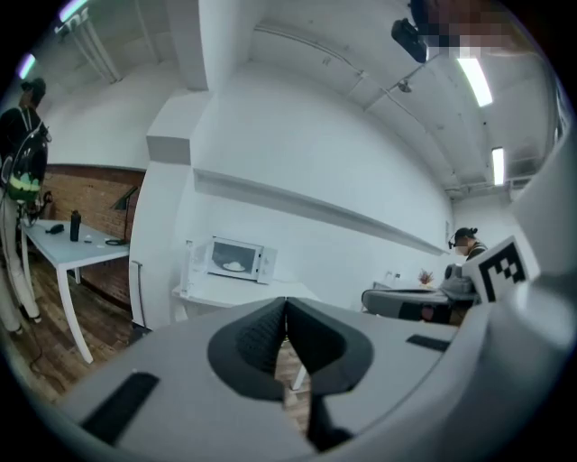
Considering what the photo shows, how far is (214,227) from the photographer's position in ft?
3.413

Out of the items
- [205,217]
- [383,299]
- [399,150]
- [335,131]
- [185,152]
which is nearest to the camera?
[383,299]

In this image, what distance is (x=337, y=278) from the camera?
135.5 cm

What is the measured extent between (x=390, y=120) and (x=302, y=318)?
2.626 meters

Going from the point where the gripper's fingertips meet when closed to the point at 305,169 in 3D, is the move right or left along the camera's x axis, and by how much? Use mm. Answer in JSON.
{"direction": "right", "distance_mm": 125}

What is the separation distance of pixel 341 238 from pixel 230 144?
1335 mm

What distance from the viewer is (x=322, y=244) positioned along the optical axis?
1.301 m

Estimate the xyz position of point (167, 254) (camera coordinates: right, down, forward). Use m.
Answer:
(-0.875, 0.167, 0.775)

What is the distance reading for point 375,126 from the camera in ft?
4.587

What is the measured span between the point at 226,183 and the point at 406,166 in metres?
2.399

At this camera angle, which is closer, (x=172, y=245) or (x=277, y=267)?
(x=172, y=245)

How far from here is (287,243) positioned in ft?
3.961

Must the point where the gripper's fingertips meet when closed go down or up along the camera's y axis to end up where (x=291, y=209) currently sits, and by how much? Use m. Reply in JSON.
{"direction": "up", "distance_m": 0.243}

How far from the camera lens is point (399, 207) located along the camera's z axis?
1446mm

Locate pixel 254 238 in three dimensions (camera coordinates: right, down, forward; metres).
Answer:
(-0.294, 0.067, 1.130)

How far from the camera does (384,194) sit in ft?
4.460

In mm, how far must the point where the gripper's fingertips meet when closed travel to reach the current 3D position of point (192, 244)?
523

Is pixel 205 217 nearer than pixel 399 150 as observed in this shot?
Yes

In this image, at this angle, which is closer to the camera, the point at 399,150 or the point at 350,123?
the point at 350,123

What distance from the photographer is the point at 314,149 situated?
1113 millimetres

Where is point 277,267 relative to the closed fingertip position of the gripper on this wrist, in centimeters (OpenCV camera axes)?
(-11.6, 27.5, 107.3)

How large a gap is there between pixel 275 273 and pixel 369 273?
114.6 cm

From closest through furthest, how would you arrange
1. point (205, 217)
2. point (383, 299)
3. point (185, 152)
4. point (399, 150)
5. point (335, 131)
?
point (383, 299) < point (185, 152) < point (205, 217) < point (335, 131) < point (399, 150)

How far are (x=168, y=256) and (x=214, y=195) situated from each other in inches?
23.60

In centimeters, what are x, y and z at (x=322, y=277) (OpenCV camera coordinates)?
(33.0, 47.0, 130.5)

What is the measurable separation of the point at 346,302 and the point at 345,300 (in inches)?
1.75

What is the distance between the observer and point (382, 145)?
1.410 meters
